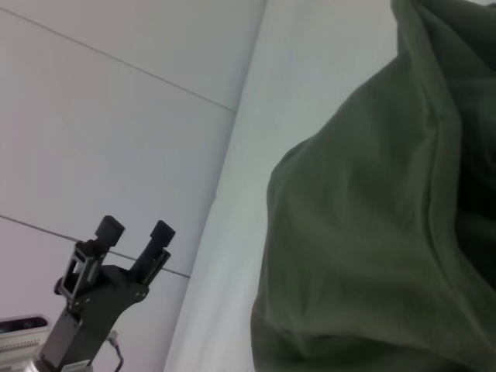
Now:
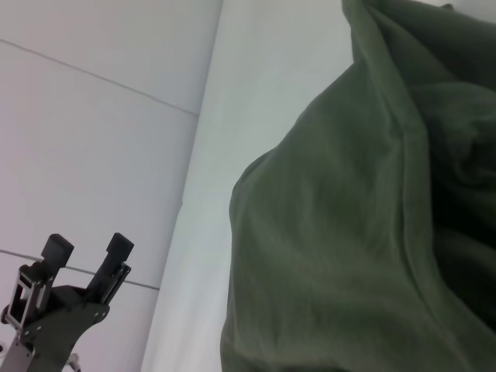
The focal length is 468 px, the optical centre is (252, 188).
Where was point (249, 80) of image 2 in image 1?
[288, 78]
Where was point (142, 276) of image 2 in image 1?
[175, 264]
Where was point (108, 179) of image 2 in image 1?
[147, 169]
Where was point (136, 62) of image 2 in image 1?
[180, 59]
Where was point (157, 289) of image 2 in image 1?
[188, 277]
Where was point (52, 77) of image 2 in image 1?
[100, 70]
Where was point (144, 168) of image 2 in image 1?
[182, 161]
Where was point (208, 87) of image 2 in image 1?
[247, 85]
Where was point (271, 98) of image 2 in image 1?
[309, 94]
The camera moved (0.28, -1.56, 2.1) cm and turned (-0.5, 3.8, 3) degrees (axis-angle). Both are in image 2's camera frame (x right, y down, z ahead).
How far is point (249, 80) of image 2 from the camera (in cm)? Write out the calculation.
In image 1: (288, 78)
Lens distortion: small
Without the rotation = (288, 78) rotated by (0.5, -3.8, -3) degrees = (251, 73)
Parallax in y = 73 − 80 = -7 px, too small to triangulate
Depth ≈ 67.1 cm
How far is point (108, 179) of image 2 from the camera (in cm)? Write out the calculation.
In image 1: (147, 169)
Lens distortion: small
Without the rotation = (147, 169) rotated by (0.5, -3.8, -3) degrees = (113, 171)
Parallax in y = 171 − 179 = -8 px, too small to triangulate
Depth ≈ 90.3 cm
